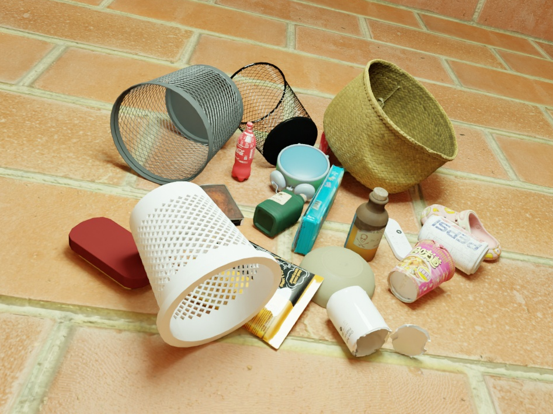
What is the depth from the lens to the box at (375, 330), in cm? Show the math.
Edges: (333, 293), (423, 353)
Real size across the view ≈ 18.2 cm
Size in the image = sqrt((423 - 333)^2 + (353 - 293)^2) = 108 px
Focal length ≈ 540 px
Depth = focal length * real size / size in the image = 540 * 18.2 / 108 = 91.0 cm
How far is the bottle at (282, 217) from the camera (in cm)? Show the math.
Edges: (255, 227), (303, 197)
Real size across the view ≈ 11.8 cm
Size in the image = sqrt((303 - 255)^2 + (227 - 197)^2) = 57 px
Depth = focal length * real size / size in the image = 540 * 11.8 / 57 = 111.8 cm
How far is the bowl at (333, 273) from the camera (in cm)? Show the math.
Edges: (299, 266), (370, 266)
Real size across the view ≈ 13.3 cm
Size in the image = 370 - 299 = 71 px
Depth = focal length * real size / size in the image = 540 * 13.3 / 71 = 101.2 cm
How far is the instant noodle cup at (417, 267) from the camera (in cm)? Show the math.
Edges: (446, 249), (398, 299)
Real size across the view ≈ 13.2 cm
Size in the image = sqrt((446 - 398)^2 + (299 - 249)^2) = 69 px
Depth = focal length * real size / size in the image = 540 * 13.2 / 69 = 103.3 cm
